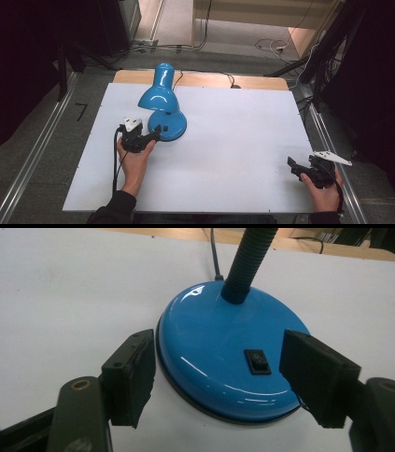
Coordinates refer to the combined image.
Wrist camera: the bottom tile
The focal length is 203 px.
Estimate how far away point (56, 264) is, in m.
0.212
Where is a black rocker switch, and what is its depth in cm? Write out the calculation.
Location: (257, 361)
Endpoints: (252, 349), (262, 374)
Apparent span = √((262 - 252)² + (374 - 349)²) = 27 px
Physical span ≈ 2.0 cm
Distance = focal length × physical span / apparent span = 203 × 2.0 / 27 = 15.0 cm
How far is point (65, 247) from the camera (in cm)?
23.4
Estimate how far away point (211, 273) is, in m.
0.259
